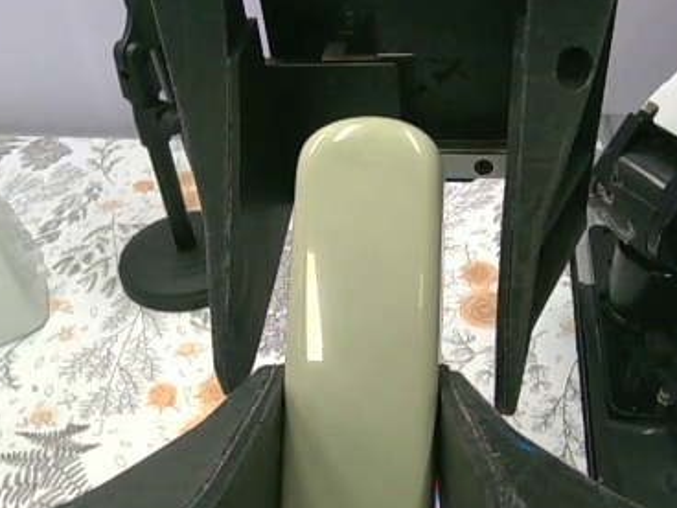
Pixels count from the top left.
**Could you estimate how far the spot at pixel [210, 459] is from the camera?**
Estimated at 9.2 cm.

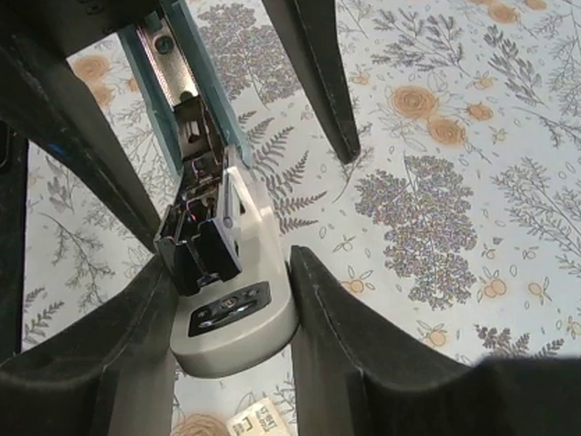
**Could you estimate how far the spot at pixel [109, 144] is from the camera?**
Estimated at 16.4 cm.

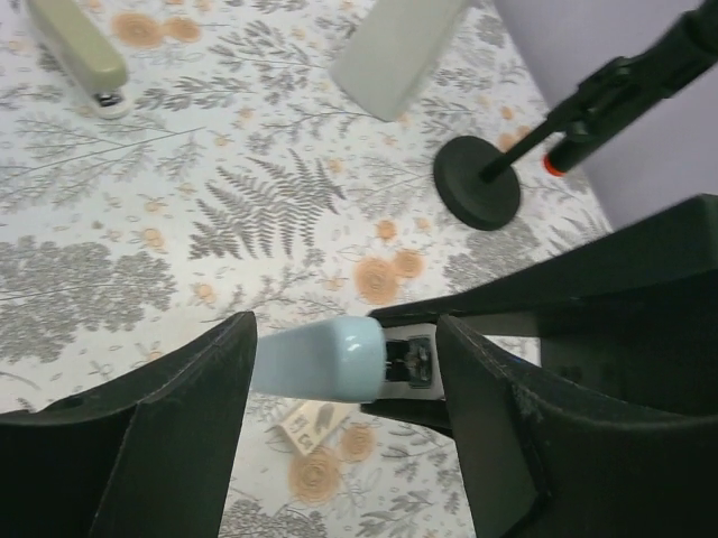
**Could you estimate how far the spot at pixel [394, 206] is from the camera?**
Estimated at 44.4 cm.

